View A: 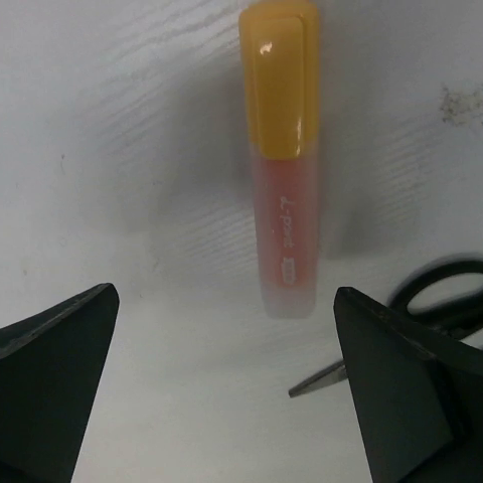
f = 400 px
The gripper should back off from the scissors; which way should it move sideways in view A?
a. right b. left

b. left

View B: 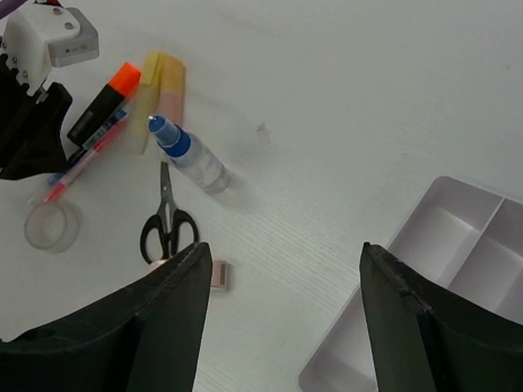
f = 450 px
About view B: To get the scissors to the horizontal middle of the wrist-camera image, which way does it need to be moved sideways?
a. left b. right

b. right

